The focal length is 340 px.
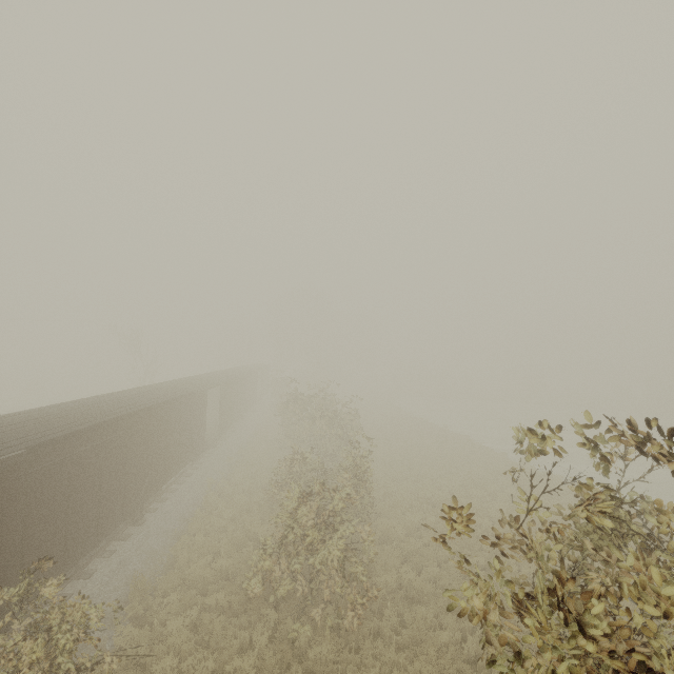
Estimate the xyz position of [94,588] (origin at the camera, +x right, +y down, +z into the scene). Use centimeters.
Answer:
(-712, 737, 989)

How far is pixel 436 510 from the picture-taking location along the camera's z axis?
16000mm

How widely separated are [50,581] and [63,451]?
3.70 meters

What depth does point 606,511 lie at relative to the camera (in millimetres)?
3027

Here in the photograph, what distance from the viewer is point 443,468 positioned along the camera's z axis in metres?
21.4

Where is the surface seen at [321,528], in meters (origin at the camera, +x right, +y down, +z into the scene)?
(-0.44, 5.50, 9.70)

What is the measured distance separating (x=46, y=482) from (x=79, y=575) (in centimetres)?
447

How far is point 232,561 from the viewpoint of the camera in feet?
37.4

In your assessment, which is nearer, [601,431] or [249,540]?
[249,540]

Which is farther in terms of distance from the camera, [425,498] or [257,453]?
[257,453]

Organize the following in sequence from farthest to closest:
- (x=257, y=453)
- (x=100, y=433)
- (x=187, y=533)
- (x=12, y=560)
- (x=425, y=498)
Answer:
(x=257, y=453) > (x=425, y=498) > (x=187, y=533) > (x=100, y=433) > (x=12, y=560)

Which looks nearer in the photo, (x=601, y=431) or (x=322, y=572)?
(x=322, y=572)

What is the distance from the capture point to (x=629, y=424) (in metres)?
3.35

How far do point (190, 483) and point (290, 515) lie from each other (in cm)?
1004

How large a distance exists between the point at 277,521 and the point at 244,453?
15.1 m

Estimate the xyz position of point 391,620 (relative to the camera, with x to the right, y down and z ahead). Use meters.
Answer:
(1.51, 7.92, 9.41)

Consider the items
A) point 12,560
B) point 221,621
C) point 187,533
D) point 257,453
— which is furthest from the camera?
point 257,453

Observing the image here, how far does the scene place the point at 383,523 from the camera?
13992mm

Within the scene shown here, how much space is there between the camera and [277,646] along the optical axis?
8.21m
